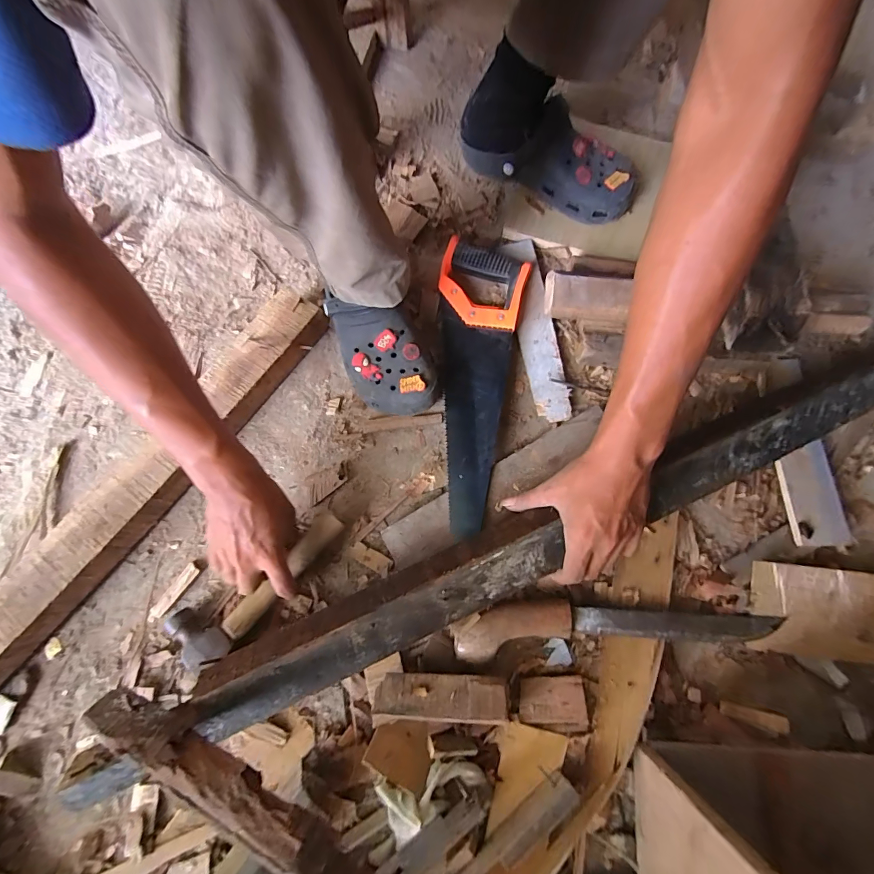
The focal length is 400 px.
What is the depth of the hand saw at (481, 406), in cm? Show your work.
Edges: (508, 256), (454, 541)
Actual size ≈ 37.2 cm
Size in pixels = √((508 − 454)² + (541 − 256)²) = 290 px
Distance from the camera = focal length × actual size / size in pixels = 400 × 37.2 / 290 = 51.3 cm
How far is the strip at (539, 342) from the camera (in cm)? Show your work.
Edges: (513, 242), (558, 423)
Actual size ≈ 25.3 cm
Size in pixels = √((558 − 513)² + (423 − 242)²) = 187 px
Distance from the camera = focal length × actual size / size in pixels = 400 × 25.3 / 187 = 54.1 cm
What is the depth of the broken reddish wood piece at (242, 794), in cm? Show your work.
Edges: (110, 691), (343, 873)
Actual size ≈ 20.7 cm
Size in pixels = √((343 − 110)² + (873 − 691)²) = 296 px
Distance from the camera = focal length × actual size / size in pixels = 400 × 20.7 / 296 = 28.0 cm
